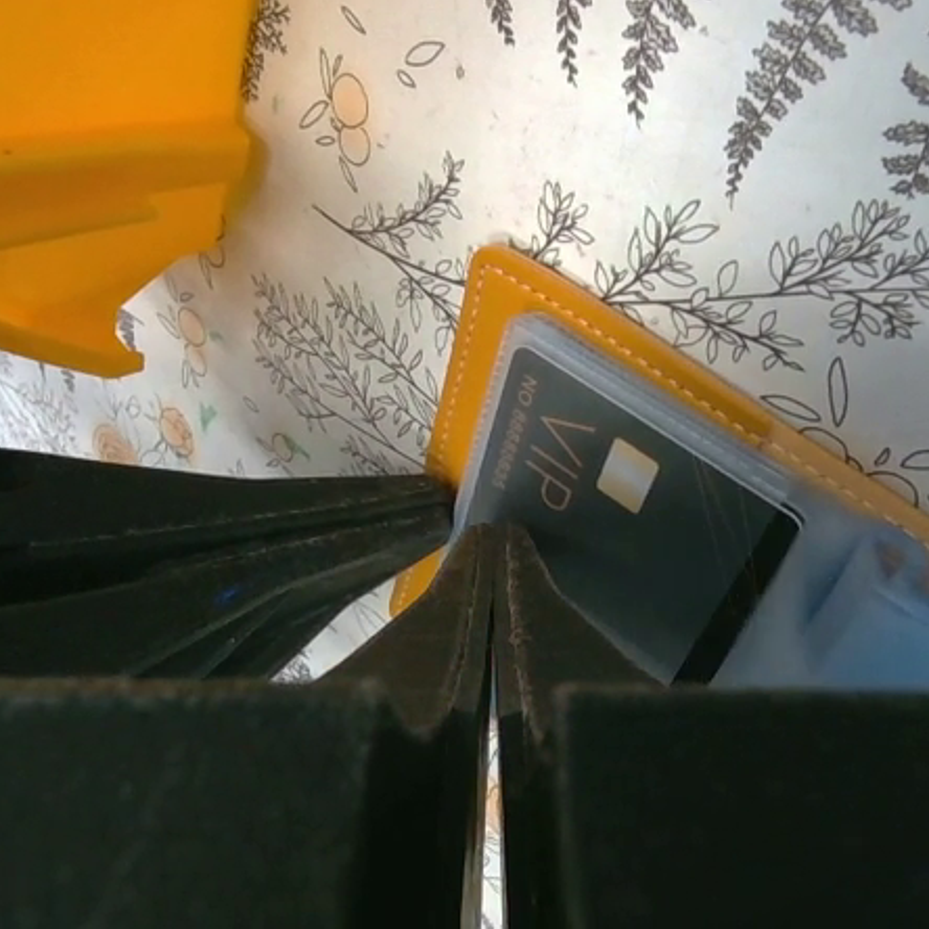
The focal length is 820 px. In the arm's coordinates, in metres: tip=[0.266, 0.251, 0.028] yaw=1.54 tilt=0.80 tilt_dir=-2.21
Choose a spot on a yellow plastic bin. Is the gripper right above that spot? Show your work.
Yellow plastic bin: pixel (38, 134)
Going straight down, the gripper lands at: (544, 512)
Offset right in the picture ≈ -0.072 m
Offset up in the picture ≈ 0.069 m
Picture right, in the arm's axes = (cos(yaw), sin(yaw)) = (cos(1.54), sin(1.54)) = (0.031, 1.000)
Picture up, in the arm's axes = (-sin(yaw), cos(yaw)) = (-1.000, 0.031)
Move = offset right × picture right + offset up × picture up = -0.072 × (0.031, 1.000) + 0.069 × (-1.000, 0.031) = (-0.071, -0.070) m
New position = tip + move = (0.266, 0.251) + (-0.071, -0.070) = (0.195, 0.181) m
Distance to move = √((-0.071)² + (-0.070)²) = 0.100 m
Lined up (within 0.02 m)? 0.100 ≥ 0.02, so no
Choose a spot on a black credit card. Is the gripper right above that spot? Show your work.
Black credit card: pixel (666, 551)
Going straight down, the gripper lands at: (544, 512)
Offset right in the picture ≈ 0.032 m
Offset up in the picture ≈ 0.010 m (as if seen from straight overhead; perspective puts the point's pixel below the landing spot)
Picture right, in the arm's axes = (cos(yaw), sin(yaw)) = (cos(1.54), sin(1.54)) = (0.031, 1.000)
Picture up, in the arm's axes = (-sin(yaw), cos(yaw)) = (-1.000, 0.031)
Move = offset right × picture right + offset up × picture up = 0.032 × (0.031, 1.000) + 0.010 × (-1.000, 0.031) = (-0.009, 0.032) m
New position = tip + move = (0.266, 0.251) + (-0.009, 0.032) = (0.257, 0.283) m
Distance to move = √((-0.009)² + 0.032²) = 0.033 m
Lined up (within 0.02 m)? 0.033 ≥ 0.02, so no
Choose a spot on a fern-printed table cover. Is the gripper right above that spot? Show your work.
Fern-printed table cover: pixel (852, 155)
Going straight down, the gripper lands at: (544, 512)
Offset right in the picture ≈ 0.047 m
Offset up in the picture ≈ 0.070 m
Picture right, in the arm's axes = (cos(yaw), sin(yaw)) = (cos(1.54), sin(1.54)) = (0.031, 1.000)
Picture up, in the arm's axes = (-sin(yaw), cos(yaw)) = (-1.000, 0.031)
Move = offset right × picture right + offset up × picture up = 0.047 × (0.031, 1.000) + 0.070 × (-1.000, 0.031) = (-0.069, 0.049) m
New position = tip + move = (0.266, 0.251) + (-0.069, 0.049) = (0.197, 0.300) m
Distance to move = √((-0.069)² + 0.049²) = 0.085 m
Lined up (within 0.02 m)? 0.085 ≥ 0.02, so no
